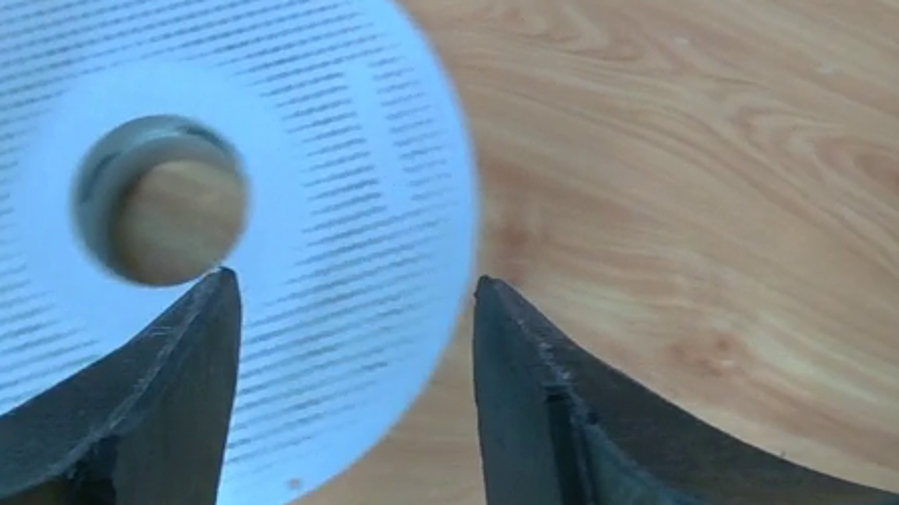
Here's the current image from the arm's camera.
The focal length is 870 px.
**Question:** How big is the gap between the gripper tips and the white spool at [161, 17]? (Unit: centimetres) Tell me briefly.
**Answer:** roughly 16.5 cm

